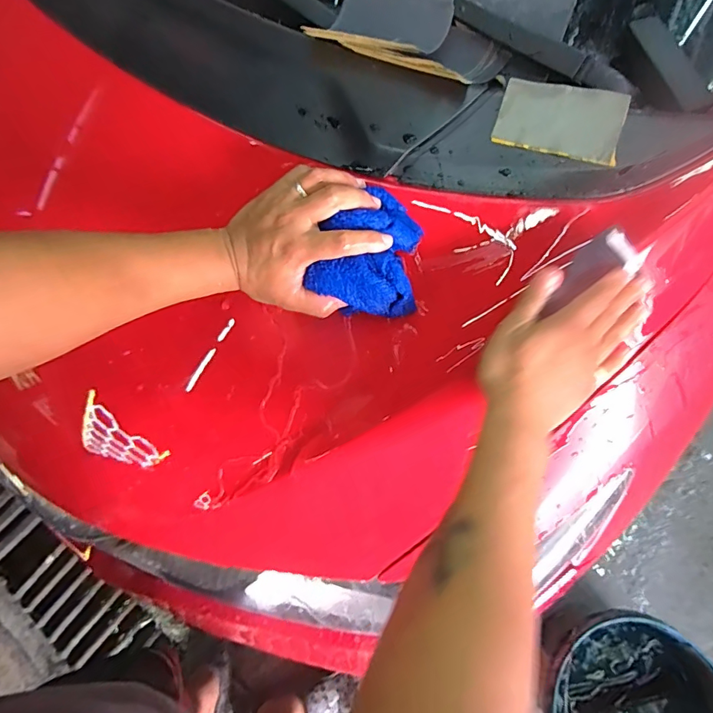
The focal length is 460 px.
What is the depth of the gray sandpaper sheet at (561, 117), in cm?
44.7
